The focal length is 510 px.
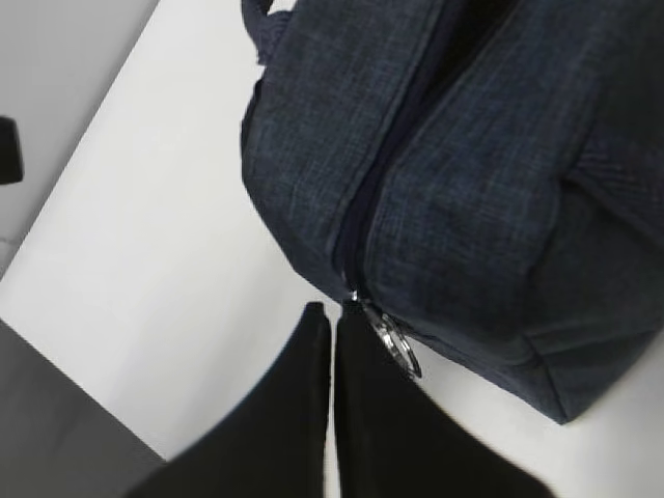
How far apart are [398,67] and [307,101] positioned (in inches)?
1.19

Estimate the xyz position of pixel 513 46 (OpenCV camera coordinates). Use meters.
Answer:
(0.046, -0.048, 0.133)

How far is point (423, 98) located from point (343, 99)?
0.079ft

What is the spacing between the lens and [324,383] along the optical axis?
89 millimetres

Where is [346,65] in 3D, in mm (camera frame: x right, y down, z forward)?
(3, -50, 155)

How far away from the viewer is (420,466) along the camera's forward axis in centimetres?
6.1

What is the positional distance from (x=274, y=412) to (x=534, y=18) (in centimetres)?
11.6

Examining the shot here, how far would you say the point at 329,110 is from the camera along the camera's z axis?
156mm

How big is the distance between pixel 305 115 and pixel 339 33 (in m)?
0.027

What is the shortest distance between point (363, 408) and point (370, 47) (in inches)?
4.39

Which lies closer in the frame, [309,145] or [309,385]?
[309,385]

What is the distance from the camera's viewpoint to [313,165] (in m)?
0.154

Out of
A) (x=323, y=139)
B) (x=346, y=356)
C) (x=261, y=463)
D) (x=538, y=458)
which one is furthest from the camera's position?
(x=538, y=458)

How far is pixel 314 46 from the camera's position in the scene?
159 mm

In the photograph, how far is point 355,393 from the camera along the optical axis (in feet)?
0.263

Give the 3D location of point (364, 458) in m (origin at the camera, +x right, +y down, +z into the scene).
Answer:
(0.004, 0.028, 0.063)

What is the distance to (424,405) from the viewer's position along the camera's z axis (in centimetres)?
7.7

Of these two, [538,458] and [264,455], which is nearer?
[264,455]

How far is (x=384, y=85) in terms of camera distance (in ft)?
0.487

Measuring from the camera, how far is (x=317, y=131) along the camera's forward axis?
156mm

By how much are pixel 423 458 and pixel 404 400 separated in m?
0.015

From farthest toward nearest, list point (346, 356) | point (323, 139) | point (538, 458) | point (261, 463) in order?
point (538, 458) → point (323, 139) → point (346, 356) → point (261, 463)

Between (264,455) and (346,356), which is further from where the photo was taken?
(346,356)
